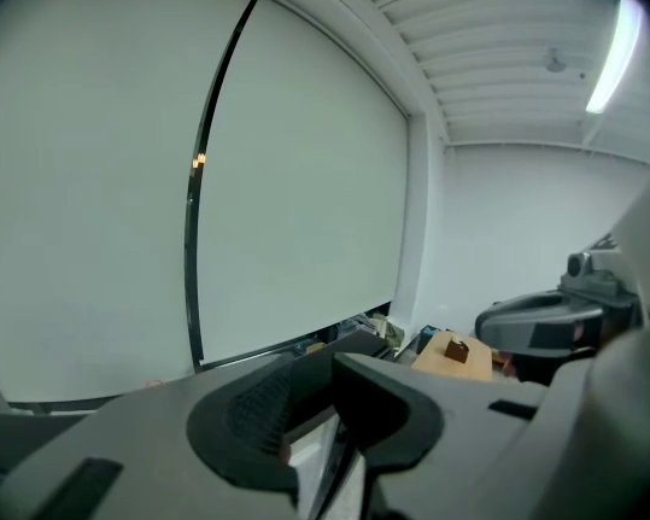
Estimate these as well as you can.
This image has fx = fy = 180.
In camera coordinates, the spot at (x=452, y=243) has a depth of 2.409 m.
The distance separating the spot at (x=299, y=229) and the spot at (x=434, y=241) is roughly 1.821 m.
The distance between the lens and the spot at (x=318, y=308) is 1.024 m.
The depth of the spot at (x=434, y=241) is 1.997 m.
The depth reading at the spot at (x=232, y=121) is 0.553 m.
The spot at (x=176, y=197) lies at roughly 0.495 m from the camera.
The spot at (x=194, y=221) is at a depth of 0.541 m.
